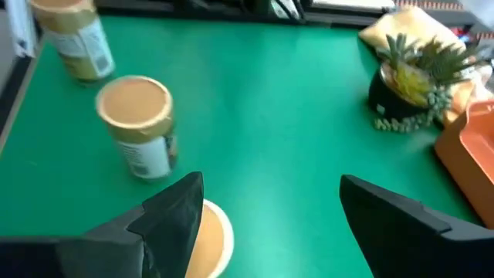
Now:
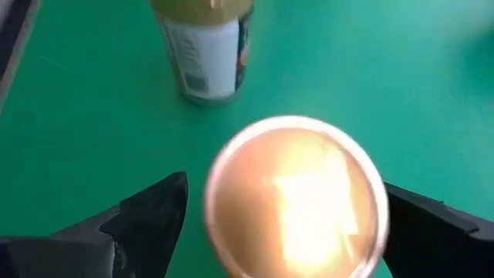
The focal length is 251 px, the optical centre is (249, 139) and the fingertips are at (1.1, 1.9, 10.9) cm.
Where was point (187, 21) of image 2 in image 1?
[129, 141]
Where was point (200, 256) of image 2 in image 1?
out of view
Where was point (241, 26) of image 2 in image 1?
[166, 137]
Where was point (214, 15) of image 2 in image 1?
[144, 137]
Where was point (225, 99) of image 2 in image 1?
[163, 176]
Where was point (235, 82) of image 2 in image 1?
[169, 166]
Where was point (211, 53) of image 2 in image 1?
[148, 154]
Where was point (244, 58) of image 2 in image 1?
[173, 151]
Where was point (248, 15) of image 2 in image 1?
[170, 132]
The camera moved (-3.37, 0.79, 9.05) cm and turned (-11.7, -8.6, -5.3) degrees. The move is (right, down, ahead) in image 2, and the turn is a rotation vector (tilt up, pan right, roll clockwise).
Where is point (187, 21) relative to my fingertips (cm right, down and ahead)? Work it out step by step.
Match in image 1: (129, 141)
Lens distortion: small
With the camera's turn undone = (129, 141) rotated by (11.7, 8.6, 5.3) degrees = (173, 81)
Disparity in y = 81 - 21 = 60 px
Pixels from centre = 81 - 139 = -58 px
Depth = (focal length * move down - pixels from centre * move ahead) / disparity = (251 * 0.79 - (-58) * 9.05) / 60 = (198.29 - (-524.9)) / 60 = 723.19 / 60 = 12.1 cm
Right of the camera = (x - centre x) * depth / focal length = (187 - 249) * 12.1 / 251 = -3.0 cm
Down from the camera = (y - centre y) * depth / focal length = (21 - 139) * 12.1 / 251 = -5.7 cm
Offset = (right, down, depth) - fingertips = (-3.0, -5.7, 12.1) - (1.1, 1.9, 10.9) = (-4.1, -7.6, 1.2) cm
Is that point where the fingertips would close? no
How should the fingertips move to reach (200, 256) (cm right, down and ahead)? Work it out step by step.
Match in image 1: out of view, so can't triangulate
Depth by eye ~ 17.0 cm
Right of the camera = (x - centre x) * depth / focal length = (200 - 249) * 17.0 / 251 = -3.3 cm
Down from the camera = (y - centre y) * depth / focal length = (256 - 139) * 17.0 / 251 = 7.9 cm
Offset = (right, down, depth) - fingertips = (-3.3, 7.9, 17.0) - (1.1, 1.9, 10.9) = (-4.4, 6.0, 6.1) cm
Is that point where the fingertips would close? no
